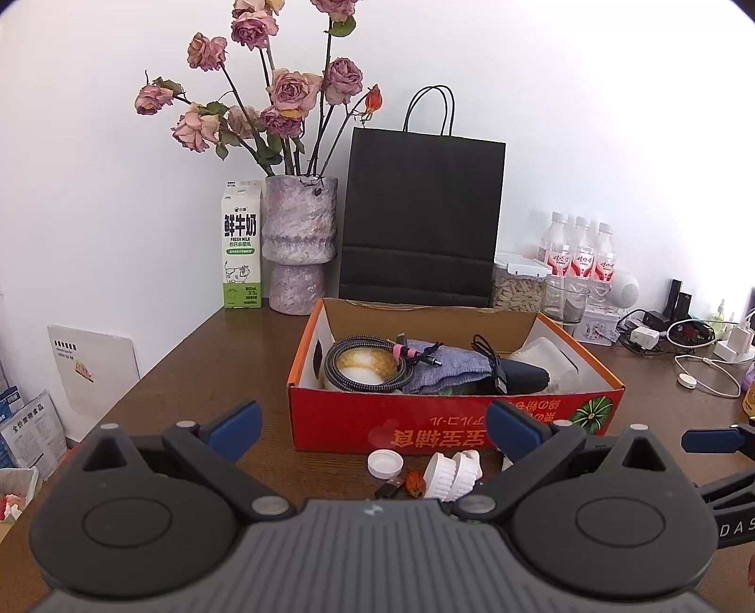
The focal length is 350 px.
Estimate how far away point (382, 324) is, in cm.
49.6
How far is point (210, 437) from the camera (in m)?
0.097
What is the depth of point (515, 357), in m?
0.418
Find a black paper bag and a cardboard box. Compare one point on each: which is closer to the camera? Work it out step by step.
Black paper bag: at (423, 196), depth ~ 54.1 cm
Cardboard box: at (344, 422), depth ~ 28.3 cm
Comparison: 28.3 < 54.1
Answer: cardboard box
